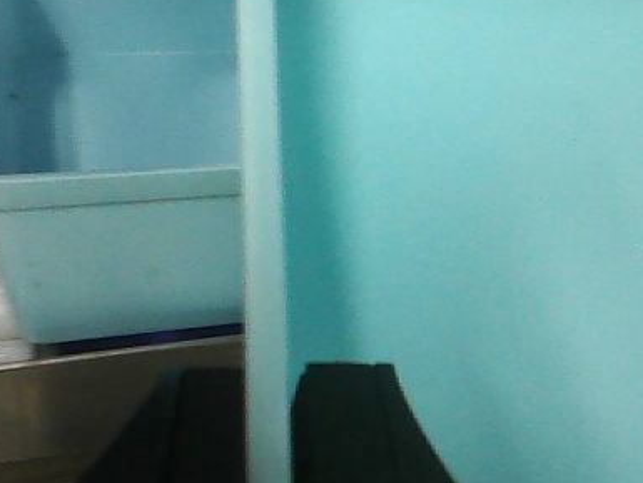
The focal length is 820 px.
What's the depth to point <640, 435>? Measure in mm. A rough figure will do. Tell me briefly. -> Measured from the camera, point <640, 435> is 180 millimeters away.
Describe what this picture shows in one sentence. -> A blurry close-up shows the dark gripper fingers straddling the pale rim of a turquoise container, with another light blue container at the left.
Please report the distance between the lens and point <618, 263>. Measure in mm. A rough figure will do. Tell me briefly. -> Point <618, 263> has a depth from the camera of 191 millimeters.
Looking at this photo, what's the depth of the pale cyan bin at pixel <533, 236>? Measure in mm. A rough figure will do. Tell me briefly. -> The z-distance from the camera to the pale cyan bin at pixel <533, 236> is 185 millimeters.
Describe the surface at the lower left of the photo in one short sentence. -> It is a dull brownish surface with a lighter edge along its top.
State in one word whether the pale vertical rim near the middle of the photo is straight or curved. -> Straight
